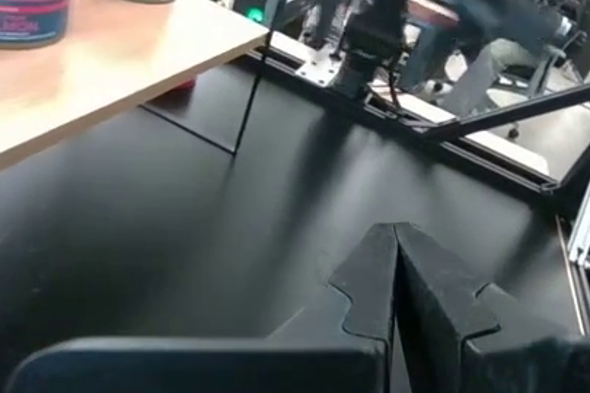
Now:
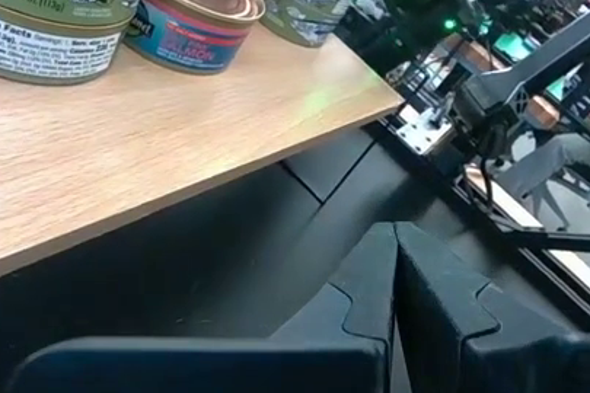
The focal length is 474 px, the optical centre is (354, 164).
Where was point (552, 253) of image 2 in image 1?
[471, 138]
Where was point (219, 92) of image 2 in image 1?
[57, 58]
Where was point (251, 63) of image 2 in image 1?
[94, 28]
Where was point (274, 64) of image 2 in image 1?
[117, 25]
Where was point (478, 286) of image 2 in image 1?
on the gripper
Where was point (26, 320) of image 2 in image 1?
out of view
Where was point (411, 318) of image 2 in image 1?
on the gripper
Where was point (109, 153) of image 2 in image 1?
out of view
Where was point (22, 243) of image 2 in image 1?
out of view
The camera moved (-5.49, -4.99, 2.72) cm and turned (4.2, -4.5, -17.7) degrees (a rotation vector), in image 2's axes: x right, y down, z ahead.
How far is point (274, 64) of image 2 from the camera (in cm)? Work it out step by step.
In image 1: (117, 25)
Lens distortion: small
Without the rotation = (117, 25) rotated by (-4.2, 4.5, 17.7) degrees = (211, 9)
Parallax in x = 211 - 274 = -63 px
Pixels from centre = 211 - 354 = -143 px
Depth = (focal length * move right - pixels from centre * move ahead) / parallax = (474 * (-5.49) - (-143) * 2.72) / (-63) = (-2602.26 - (-388.96)) / (-63) = -2213.3 / (-63) = 35.1 cm
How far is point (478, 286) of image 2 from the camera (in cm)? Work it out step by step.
In image 1: it moves with the camera, so can't triangulate
Depth ≈ 7.3 cm
